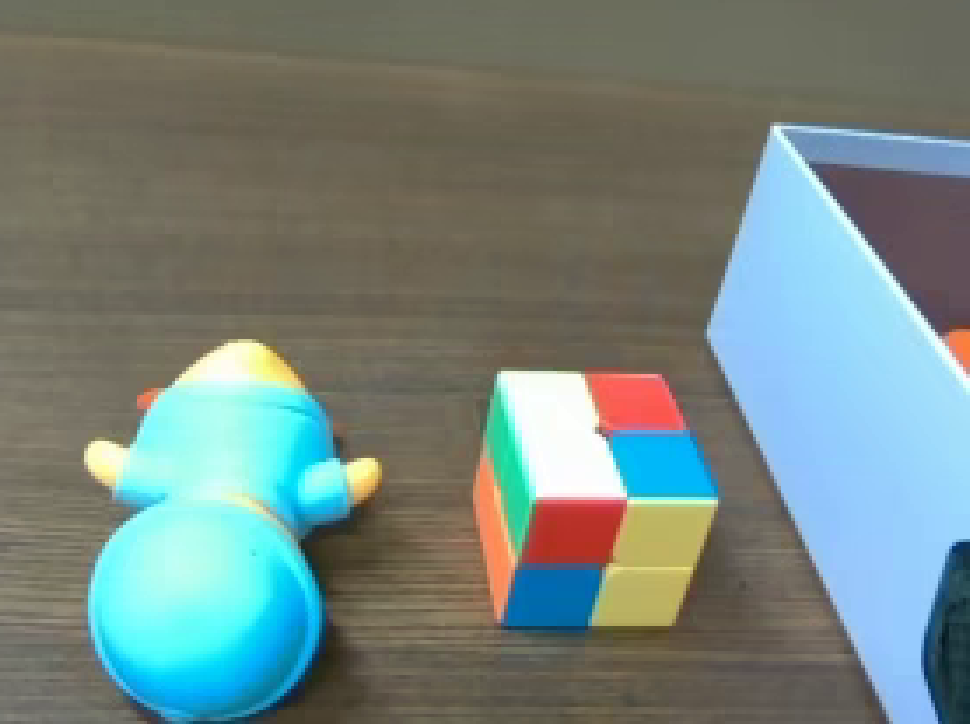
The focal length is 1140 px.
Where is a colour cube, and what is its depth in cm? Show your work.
Pixel: (593, 491)
Opposite edges: (595, 375), (595, 624)
Apparent size = 624 - 375 = 249 px
Actual size ≈ 6.6 cm
Distance = focal length · actual size / apparent size = 1140 · 6.6 / 249 = 30.2 cm
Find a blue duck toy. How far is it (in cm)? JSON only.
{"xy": [204, 610], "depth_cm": 24.7}
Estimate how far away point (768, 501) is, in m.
0.357
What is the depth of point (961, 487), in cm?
26.3
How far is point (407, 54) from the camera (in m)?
0.630
